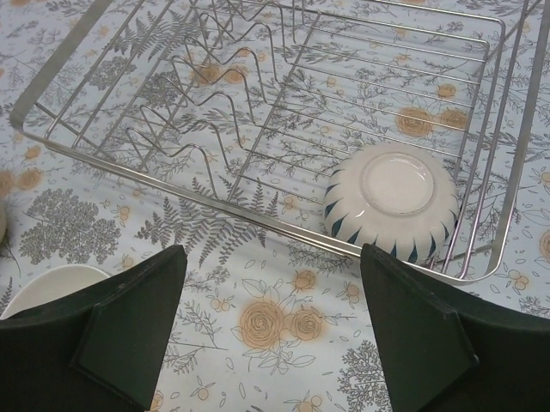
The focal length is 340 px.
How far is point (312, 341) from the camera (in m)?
0.297
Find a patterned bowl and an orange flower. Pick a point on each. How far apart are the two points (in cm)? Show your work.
Patterned bowl: pixel (390, 195), depth ≈ 25.1 cm
Orange flower: pixel (29, 179), depth ≈ 40.5 cm
Offset across the image ≈ 38.5 cm
Depth offset = 40.5 - 25.1 = 15.4 cm
Total distance = √(offset across the image² + depth offset²) = √(38.5² + 15.4²) = 41.5 cm
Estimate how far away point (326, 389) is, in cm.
28.1
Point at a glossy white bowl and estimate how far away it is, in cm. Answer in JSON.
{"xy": [65, 279], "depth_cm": 29.2}
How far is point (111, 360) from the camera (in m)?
0.084
